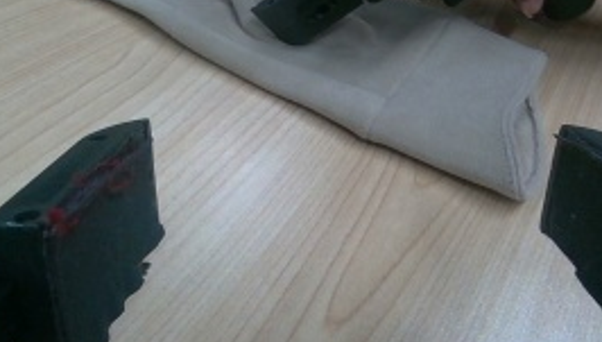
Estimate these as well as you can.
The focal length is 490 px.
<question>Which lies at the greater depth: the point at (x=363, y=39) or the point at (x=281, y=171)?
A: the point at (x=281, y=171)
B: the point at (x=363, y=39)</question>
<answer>B</answer>
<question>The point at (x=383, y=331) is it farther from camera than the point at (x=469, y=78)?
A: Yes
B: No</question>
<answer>B</answer>
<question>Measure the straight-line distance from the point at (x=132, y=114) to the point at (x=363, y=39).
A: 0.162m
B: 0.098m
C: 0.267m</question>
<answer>B</answer>
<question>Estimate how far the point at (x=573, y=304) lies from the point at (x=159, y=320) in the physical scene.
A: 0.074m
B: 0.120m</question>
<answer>B</answer>
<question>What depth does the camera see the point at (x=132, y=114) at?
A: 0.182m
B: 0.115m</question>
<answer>A</answer>
